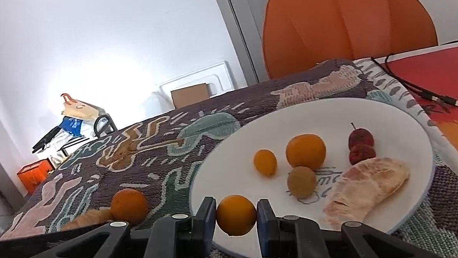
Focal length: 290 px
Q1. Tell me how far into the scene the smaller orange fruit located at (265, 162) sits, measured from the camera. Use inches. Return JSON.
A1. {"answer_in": 10.9}

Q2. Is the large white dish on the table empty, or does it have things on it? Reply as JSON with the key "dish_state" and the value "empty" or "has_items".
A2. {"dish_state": "has_items"}

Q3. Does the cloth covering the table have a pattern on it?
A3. Yes, the tablecloth is patterned.

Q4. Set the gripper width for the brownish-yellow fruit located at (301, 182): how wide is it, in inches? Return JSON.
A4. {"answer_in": 1.0}

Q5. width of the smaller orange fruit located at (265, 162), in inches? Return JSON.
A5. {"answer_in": 0.9}

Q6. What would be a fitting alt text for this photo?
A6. A robot gripper reaches over a table with a patterned cloth, where fruit-like items sit on a white plate.

